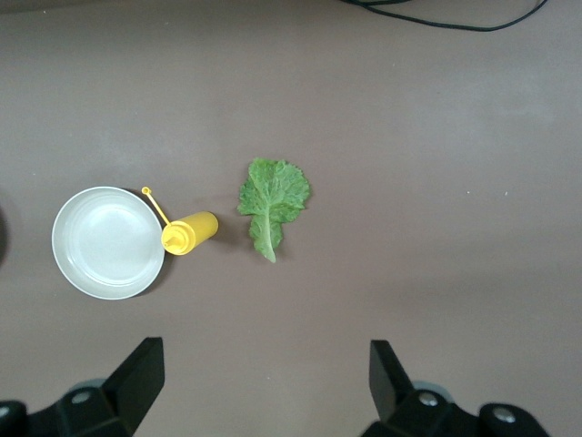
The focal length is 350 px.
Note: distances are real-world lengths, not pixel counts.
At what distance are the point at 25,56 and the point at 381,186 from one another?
64.6 cm

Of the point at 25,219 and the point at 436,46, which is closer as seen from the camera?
the point at 436,46

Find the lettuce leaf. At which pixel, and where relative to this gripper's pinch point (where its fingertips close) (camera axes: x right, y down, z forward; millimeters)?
(273,196), offset (-23, -100, 426)

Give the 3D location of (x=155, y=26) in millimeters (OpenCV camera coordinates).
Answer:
(-232, -323, 584)

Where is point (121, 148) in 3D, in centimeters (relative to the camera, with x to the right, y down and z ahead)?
(-29.9, -12.4, 60.9)

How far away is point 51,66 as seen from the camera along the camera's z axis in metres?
0.596

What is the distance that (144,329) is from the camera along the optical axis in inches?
25.42

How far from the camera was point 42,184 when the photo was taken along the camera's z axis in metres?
0.620

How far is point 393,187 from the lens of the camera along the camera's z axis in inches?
23.71

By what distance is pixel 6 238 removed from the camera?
63.3 centimetres

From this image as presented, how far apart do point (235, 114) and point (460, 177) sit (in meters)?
0.398

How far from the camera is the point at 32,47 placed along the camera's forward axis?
1.948ft

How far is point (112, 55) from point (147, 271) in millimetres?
375

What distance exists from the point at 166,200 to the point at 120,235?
0.342ft

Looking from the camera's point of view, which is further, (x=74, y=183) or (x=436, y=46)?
(x=74, y=183)

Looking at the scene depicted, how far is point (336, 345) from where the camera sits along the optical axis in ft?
2.090

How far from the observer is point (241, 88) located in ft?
1.941

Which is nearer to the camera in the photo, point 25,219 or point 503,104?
point 503,104
